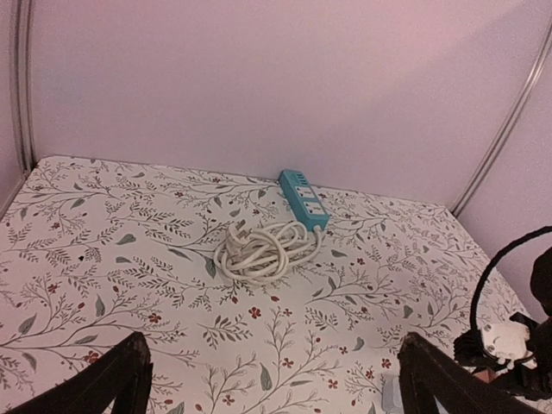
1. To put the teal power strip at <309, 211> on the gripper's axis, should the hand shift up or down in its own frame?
To aim directly at the teal power strip at <309, 211>, the end effector must shift, in its own frame, down.
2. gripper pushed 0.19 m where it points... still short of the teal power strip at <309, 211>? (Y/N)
Y.
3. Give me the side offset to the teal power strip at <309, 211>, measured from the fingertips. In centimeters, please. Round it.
The horizontal offset in the image from the tool tip to the teal power strip at <309, 211> is 6 cm right.
